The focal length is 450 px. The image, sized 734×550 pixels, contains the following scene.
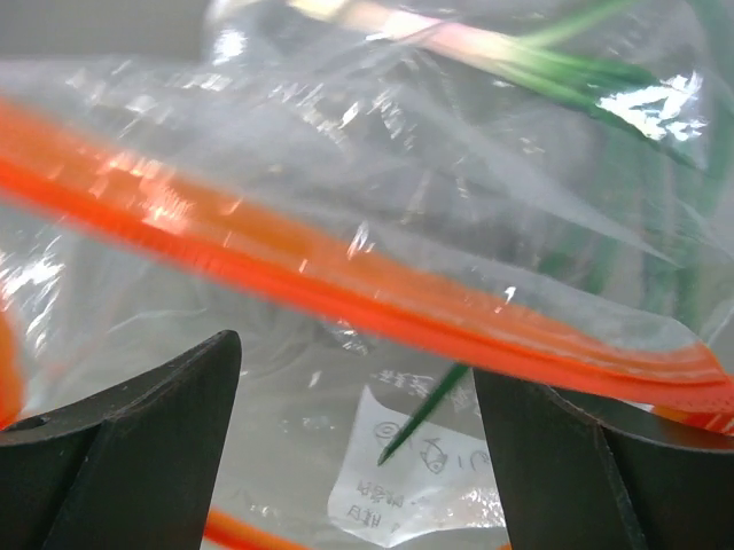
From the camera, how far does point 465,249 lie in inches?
8.10

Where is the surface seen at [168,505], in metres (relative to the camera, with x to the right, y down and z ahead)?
(-0.042, 0.048, 0.093)

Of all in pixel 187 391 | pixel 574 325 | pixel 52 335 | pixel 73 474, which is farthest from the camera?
pixel 52 335

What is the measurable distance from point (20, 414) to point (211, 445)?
0.575 ft

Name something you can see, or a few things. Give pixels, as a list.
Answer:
- zip strip [344,287]

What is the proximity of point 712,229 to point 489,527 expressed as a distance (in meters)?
0.172

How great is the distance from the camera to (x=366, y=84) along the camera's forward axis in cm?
20.9

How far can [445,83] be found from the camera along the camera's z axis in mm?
210

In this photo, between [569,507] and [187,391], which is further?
[187,391]

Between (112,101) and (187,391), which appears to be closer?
(187,391)

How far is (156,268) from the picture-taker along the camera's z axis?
0.714 feet

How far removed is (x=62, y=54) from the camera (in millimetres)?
221

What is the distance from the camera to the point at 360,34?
210mm

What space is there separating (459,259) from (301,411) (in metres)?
0.105

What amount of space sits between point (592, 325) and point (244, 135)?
0.183 meters

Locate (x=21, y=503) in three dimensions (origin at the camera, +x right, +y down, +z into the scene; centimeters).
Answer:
(-4.2, 2.8, 5.5)

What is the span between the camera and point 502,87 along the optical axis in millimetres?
208

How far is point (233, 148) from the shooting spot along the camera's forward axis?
213mm
